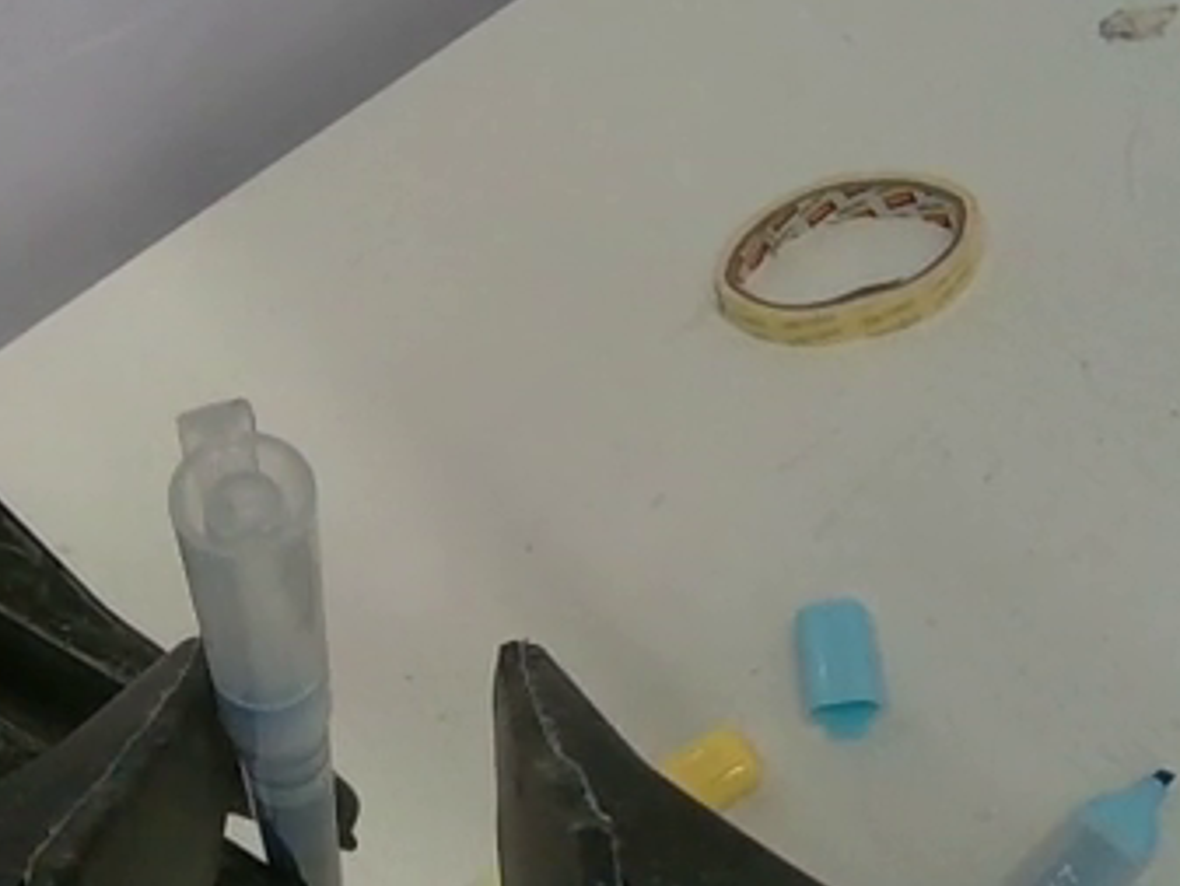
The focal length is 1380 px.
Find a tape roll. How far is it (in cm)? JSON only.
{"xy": [866, 309], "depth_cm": 53.4}
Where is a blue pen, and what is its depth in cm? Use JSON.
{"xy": [1101, 849], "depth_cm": 39.8}
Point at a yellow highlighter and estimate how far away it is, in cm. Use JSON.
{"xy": [719, 765], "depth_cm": 45.0}
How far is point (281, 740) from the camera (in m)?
0.15
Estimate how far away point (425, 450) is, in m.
0.58
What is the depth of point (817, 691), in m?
0.45
